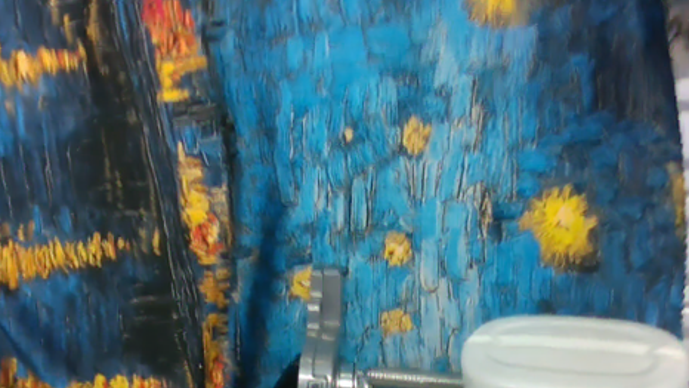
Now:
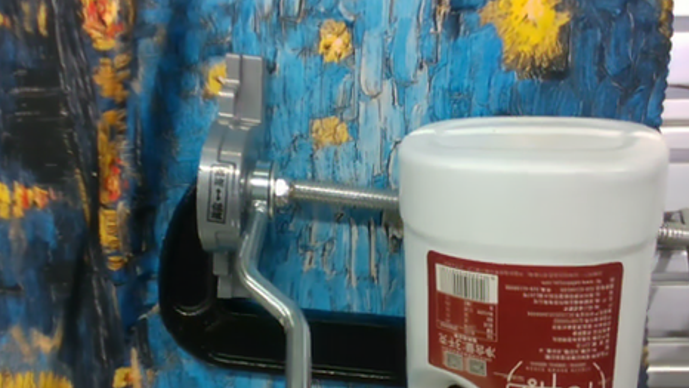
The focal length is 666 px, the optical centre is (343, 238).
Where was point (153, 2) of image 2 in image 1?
[248, 229]
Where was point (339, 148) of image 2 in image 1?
[404, 335]
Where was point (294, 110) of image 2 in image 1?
[365, 305]
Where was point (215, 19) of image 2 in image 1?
[297, 236]
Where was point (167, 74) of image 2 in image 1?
[260, 284]
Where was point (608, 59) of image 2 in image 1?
[633, 255]
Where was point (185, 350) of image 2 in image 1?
out of view
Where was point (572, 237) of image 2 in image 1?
out of view
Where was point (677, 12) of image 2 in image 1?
out of view
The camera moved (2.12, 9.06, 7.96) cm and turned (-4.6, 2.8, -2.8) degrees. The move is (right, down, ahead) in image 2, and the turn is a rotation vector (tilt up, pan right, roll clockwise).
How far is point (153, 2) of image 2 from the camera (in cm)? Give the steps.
In image 1: (248, 229)
Lens distortion: small
Without the rotation = (248, 229) rotated by (4.6, -2.8, 2.8) degrees = (216, 170)
Parallax in y = 170 - 2 = 168 px
Pixels from centre = 170 - 238 = -68 px
Depth = (focal length · move down - pixels from centre · move ahead) / parallax = (666 · 9.06 - (-68) · 7.96) / 168 = (6033.96 - (-541.28)) / 168 = 6575.24 / 168 = 39.1 cm
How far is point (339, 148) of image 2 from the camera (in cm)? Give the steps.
In image 1: (404, 335)
Lens distortion: small
Without the rotation = (404, 335) rotated by (4.6, -2.8, 2.8) degrees = (367, 283)
Parallax in y = 283 - 148 = 135 px
Pixels from centre = 283 - 238 = 45 px
Depth = (focal length · move down - pixels from centre · move ahead) / parallax = (666 · 9.06 - 45 · 7.96) / 135 = (6033.96 - 358.2) / 135 = 5675.76 / 135 = 42.0 cm
